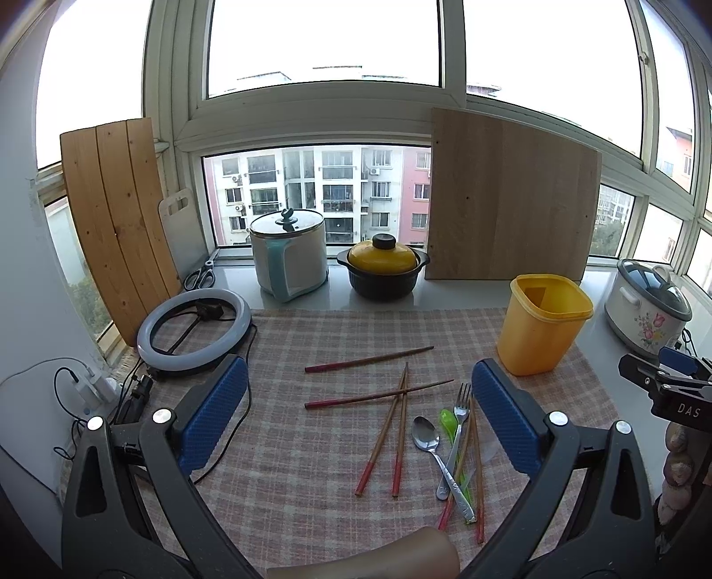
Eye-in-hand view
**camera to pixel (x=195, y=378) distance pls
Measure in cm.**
37.5 cm

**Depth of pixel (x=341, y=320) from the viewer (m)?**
0.522 m

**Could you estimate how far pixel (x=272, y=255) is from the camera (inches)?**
19.6 in

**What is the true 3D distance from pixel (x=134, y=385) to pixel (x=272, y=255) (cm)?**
36.1 cm

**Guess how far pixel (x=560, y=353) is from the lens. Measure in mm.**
350 mm

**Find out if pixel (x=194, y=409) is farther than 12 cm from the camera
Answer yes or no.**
No

